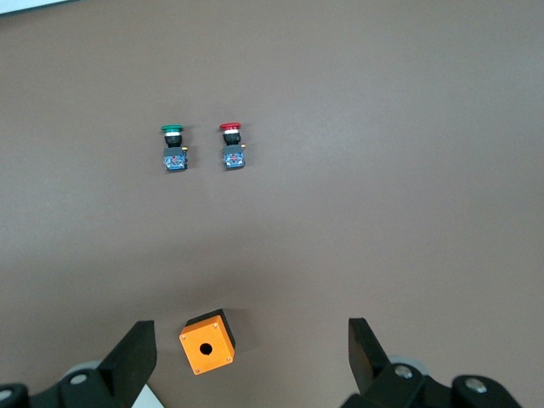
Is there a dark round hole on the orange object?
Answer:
Yes, there is.
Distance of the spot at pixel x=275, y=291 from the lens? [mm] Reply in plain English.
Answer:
The camera is separated from the spot at pixel x=275, y=291 by 631 mm.
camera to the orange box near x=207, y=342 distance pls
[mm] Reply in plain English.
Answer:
The camera sees the orange box near x=207, y=342 at a depth of 576 mm.
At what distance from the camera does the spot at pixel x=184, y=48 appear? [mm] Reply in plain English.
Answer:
From the viewpoint of this photo, the spot at pixel x=184, y=48 is 587 mm away.
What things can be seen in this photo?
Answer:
Two small push buttons, an orange and black box, and black gripper fingers.
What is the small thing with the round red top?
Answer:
It looks like a push button switch with a blue body.
